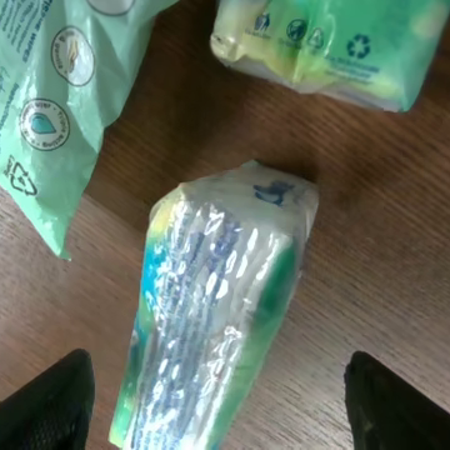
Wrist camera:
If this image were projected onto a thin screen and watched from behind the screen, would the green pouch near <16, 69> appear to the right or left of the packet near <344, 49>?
right
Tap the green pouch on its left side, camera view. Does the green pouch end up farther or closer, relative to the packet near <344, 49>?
closer
